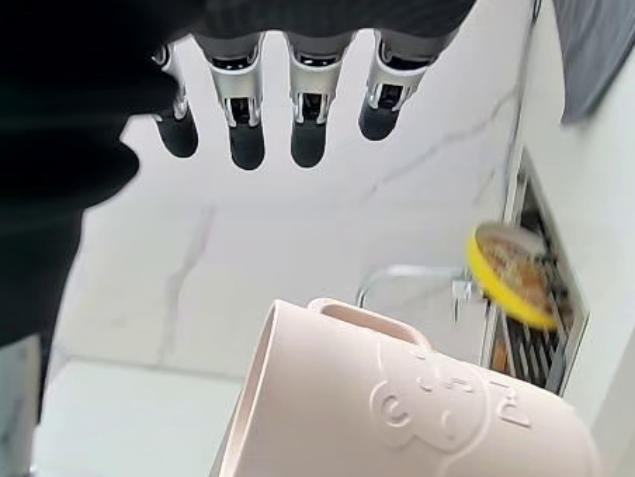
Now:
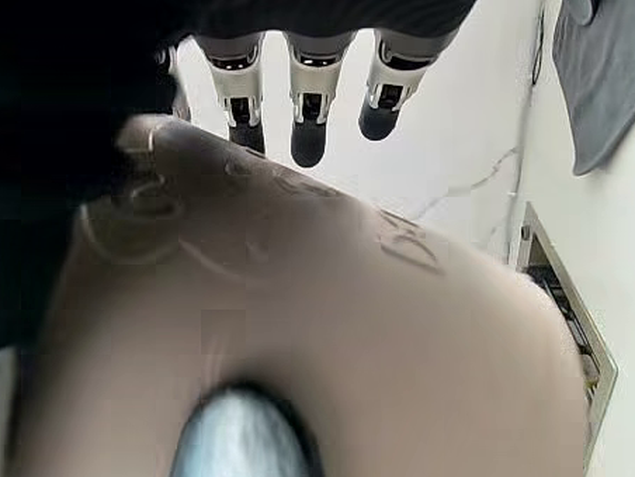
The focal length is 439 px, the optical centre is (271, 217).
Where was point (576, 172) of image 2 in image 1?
[564, 121]
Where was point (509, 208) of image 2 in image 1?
[507, 153]
